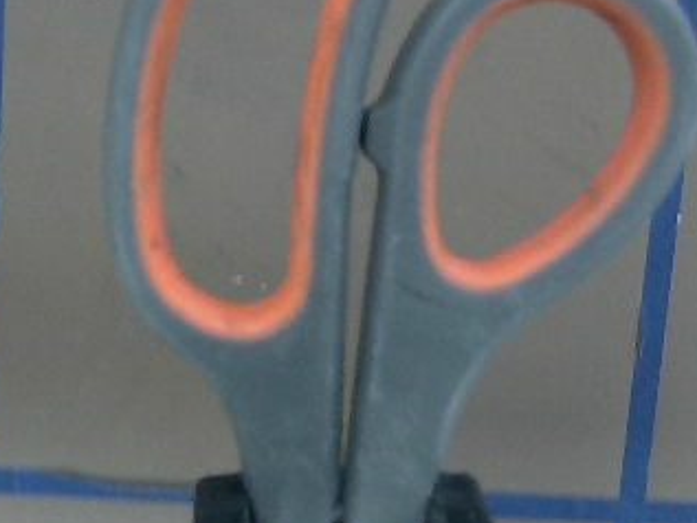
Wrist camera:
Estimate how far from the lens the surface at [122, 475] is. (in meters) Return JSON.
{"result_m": 0.370}
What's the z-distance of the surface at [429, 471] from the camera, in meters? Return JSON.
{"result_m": 0.147}
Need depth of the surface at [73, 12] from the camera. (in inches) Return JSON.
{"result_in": 13.1}
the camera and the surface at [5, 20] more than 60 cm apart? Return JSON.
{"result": false}
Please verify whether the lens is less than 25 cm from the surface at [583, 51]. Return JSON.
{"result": false}
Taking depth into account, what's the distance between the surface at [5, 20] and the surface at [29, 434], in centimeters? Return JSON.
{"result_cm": 14.6}
